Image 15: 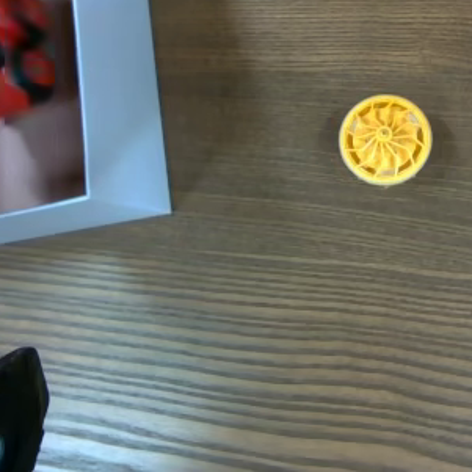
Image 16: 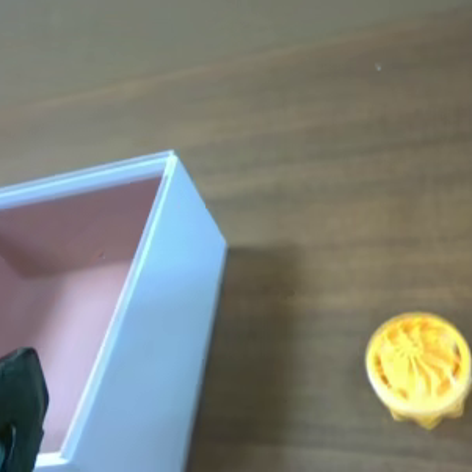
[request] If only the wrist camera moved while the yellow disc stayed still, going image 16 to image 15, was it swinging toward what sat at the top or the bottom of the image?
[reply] the bottom
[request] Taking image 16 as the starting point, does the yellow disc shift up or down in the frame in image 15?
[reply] up
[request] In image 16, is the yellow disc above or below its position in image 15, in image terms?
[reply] below
